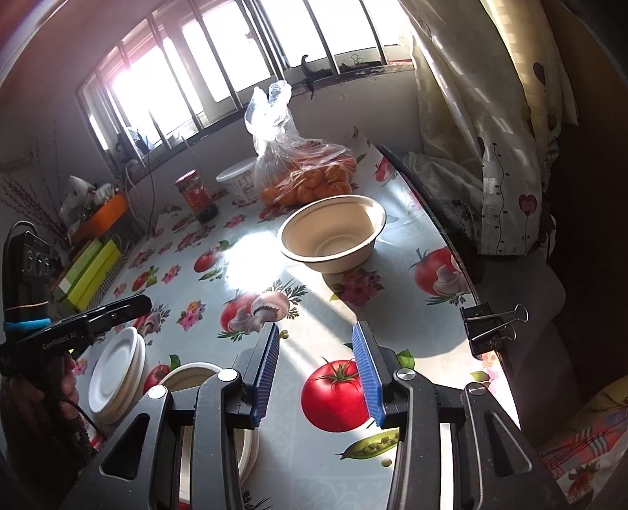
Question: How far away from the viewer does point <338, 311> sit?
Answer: Measured from the camera, point <338, 311> is 251 millimetres away.

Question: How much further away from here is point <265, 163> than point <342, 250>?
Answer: Behind point <342, 250>, at a greater camera distance, sits point <265, 163>, by 138 millimetres.

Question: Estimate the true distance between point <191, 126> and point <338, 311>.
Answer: The distance separating point <191, 126> and point <338, 311> is roughly 719 millimetres.

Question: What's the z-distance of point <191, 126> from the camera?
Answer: From where the picture was taken, point <191, 126> is about 593 millimetres away.

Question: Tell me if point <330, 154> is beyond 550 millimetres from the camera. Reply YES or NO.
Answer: NO.

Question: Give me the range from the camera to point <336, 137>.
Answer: From where the picture was taken, point <336, 137> is about 593 millimetres away.

